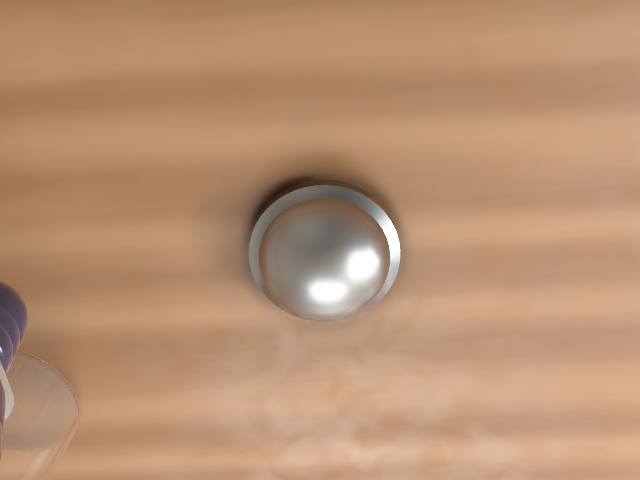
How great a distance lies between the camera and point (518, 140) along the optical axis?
11.23 inches

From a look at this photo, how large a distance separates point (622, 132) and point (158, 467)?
0.320 meters

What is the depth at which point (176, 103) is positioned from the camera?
0.920ft

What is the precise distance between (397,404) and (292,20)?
0.217 meters

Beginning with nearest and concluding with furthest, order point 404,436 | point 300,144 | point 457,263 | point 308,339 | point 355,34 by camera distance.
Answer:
point 355,34
point 300,144
point 457,263
point 308,339
point 404,436

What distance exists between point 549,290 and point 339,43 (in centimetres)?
16.7

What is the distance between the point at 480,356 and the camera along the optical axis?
0.336 metres

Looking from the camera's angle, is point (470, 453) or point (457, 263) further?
point (470, 453)

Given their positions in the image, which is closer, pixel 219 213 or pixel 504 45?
pixel 504 45

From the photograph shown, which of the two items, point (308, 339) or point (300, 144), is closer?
point (300, 144)

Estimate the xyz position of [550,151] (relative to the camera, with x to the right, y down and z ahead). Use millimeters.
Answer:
(110, -42, 287)

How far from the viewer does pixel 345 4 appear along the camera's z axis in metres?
0.262

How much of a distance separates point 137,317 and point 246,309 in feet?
0.197

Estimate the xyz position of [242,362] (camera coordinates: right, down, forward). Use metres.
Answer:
(-0.044, 0.069, 0.340)

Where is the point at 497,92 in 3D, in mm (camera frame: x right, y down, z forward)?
(81, -67, 276)

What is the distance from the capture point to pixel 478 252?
0.310 metres

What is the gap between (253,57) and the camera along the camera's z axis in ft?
0.891

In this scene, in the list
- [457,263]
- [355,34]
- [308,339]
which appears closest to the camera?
[355,34]

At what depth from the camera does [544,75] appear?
273 millimetres

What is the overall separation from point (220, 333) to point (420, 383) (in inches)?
4.59

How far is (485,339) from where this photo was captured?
0.331 metres

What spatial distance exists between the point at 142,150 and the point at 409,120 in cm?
12.8

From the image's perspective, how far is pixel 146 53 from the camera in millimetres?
272
